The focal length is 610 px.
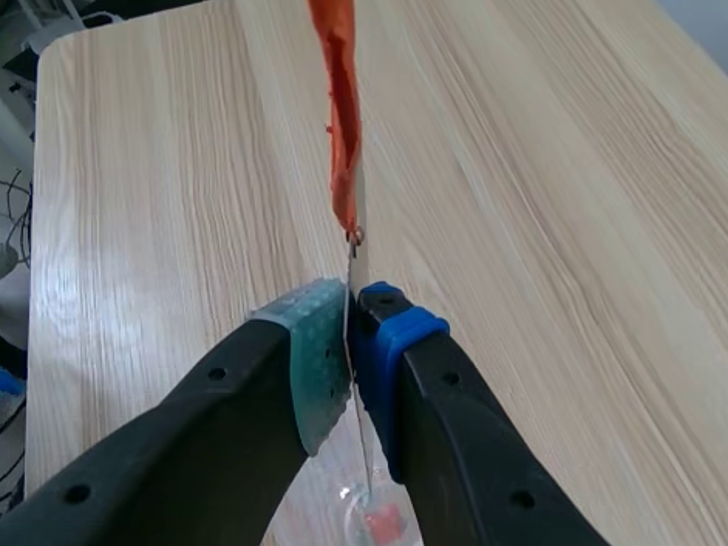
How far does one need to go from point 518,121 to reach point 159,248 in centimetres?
31.6

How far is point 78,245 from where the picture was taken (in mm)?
504

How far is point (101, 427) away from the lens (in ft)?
1.349

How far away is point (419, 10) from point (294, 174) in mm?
245

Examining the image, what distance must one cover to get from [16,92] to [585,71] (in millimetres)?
1066

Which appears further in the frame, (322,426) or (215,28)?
(215,28)

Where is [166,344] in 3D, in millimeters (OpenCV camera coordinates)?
(-140, 51, 441)

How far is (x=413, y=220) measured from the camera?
0.474 metres

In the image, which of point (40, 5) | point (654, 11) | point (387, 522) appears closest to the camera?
point (387, 522)

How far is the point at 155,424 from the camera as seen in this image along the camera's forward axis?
0.077 meters

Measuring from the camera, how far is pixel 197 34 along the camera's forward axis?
2.119ft

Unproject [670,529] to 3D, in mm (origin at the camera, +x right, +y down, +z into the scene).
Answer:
(173, 146, 324)

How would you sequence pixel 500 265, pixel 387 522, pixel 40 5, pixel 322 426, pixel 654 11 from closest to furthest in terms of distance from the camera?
1. pixel 322 426
2. pixel 387 522
3. pixel 500 265
4. pixel 654 11
5. pixel 40 5

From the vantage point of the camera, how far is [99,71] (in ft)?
2.070

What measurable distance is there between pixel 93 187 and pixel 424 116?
29.3 centimetres

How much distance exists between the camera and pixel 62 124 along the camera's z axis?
0.592 metres

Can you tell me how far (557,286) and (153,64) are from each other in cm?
45.9

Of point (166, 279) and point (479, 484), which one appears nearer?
point (479, 484)

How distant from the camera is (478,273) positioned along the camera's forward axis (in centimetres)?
43.9

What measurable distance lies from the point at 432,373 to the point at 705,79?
1.822 feet

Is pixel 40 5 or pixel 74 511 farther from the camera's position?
pixel 40 5

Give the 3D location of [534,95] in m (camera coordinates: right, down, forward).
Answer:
(0.152, -0.159, 0.536)

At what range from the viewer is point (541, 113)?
1.713ft
